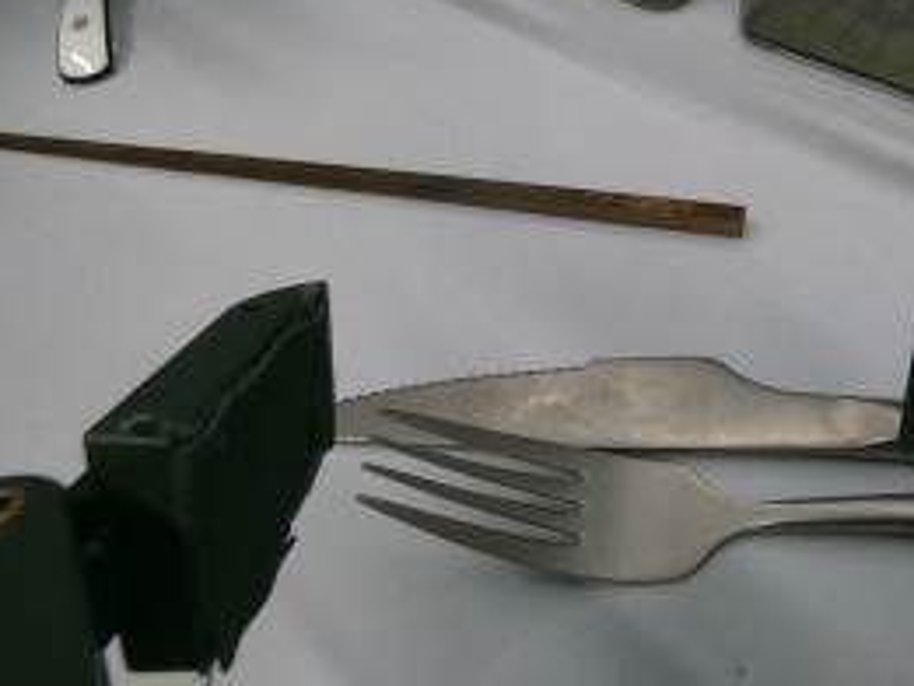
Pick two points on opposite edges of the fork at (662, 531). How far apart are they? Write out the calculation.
Real span ≈ 2.0 cm
Edge pixels: (655, 577), (673, 463)
Span in the image = sqrt((673 - 655)^2 + (577 - 463)^2) = 115 px
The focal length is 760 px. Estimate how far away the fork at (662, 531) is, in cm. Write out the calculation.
Depth = focal length * real span / span in the image = 760 * 2.0 / 115 = 13.2 cm
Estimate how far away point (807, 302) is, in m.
0.161
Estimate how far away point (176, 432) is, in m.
0.062
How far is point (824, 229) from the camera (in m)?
0.172
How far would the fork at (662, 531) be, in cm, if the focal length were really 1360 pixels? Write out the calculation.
Depth = focal length * real span / span in the image = 1360 * 2.0 / 115 = 23.7 cm
